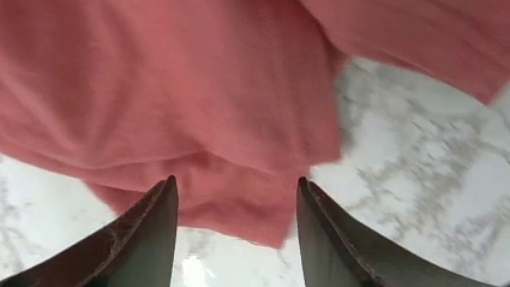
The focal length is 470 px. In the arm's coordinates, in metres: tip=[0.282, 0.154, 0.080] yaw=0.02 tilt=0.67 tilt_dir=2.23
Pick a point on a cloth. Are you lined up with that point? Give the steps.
Cloth: pixel (130, 11)
Going straight down, the gripper lands at: (283, 144)
Offset right in the picture ~ -0.061 m
Offset up in the picture ~ 0.050 m
Picture right, in the arm's axes = (cos(yaw), sin(yaw)) = (cos(0.02), sin(0.02)) = (1.000, 0.020)
Picture up, in the arm's axes = (-sin(yaw), cos(yaw)) = (-0.020, 1.000)
Move = offset right * picture right + offset up * picture up = -0.061 * (1.000, 0.020) + 0.050 * (-0.020, 1.000) = (-0.062, 0.049) m
New position = tip + move = (0.282, 0.154) + (-0.062, 0.049) = (0.220, 0.203) m
Length of the move = sqrt((-0.062)**2 + 0.049**2) = 0.079 m
Lined up (within 0.02 m)? 0.079 >= 0.02, so no
